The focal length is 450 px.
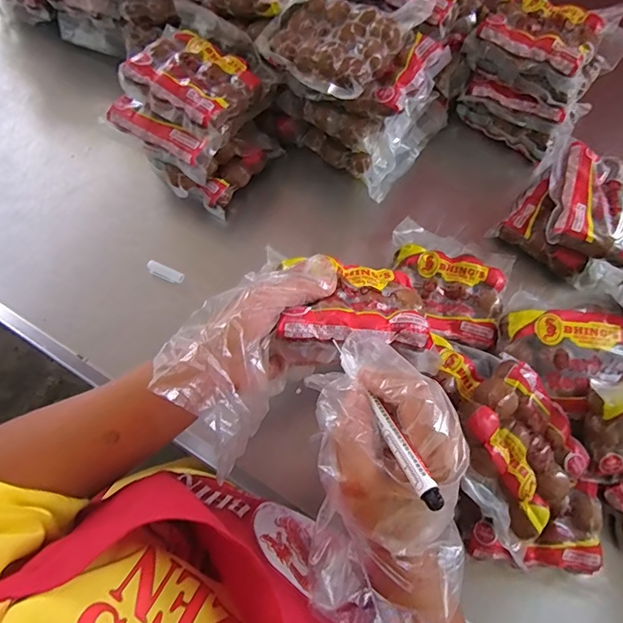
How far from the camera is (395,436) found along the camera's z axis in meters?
0.26

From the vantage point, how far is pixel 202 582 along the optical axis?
0.784 feet

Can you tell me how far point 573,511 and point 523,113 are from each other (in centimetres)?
44.6

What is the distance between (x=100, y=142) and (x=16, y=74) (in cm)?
19.9

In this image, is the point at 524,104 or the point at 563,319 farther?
the point at 524,104

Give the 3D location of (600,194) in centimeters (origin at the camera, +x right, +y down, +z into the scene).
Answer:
(31.2, -12.7, 47.4)

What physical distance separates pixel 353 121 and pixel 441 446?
372 mm

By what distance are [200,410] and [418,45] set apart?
1.467 feet

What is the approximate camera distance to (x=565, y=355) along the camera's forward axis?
1.371 ft

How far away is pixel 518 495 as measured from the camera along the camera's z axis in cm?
36.9

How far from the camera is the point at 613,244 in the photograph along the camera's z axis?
1.521 ft

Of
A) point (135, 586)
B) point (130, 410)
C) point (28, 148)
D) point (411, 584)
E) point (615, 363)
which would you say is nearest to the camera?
point (135, 586)

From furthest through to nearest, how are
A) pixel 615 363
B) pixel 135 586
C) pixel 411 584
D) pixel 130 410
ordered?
1. pixel 615 363
2. pixel 130 410
3. pixel 411 584
4. pixel 135 586

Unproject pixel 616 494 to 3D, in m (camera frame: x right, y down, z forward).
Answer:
(0.281, 0.168, 0.415)

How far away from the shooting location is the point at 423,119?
565 millimetres

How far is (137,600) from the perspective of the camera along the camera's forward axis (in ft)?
0.71

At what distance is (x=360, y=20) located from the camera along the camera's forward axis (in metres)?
0.45

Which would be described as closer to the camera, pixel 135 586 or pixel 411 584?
pixel 135 586

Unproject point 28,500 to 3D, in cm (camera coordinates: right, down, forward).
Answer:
(-17.5, 11.7, 29.3)

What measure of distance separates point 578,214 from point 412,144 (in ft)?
0.70

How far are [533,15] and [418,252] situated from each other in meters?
0.30

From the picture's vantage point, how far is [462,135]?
62.1cm

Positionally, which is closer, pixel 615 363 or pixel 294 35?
pixel 615 363
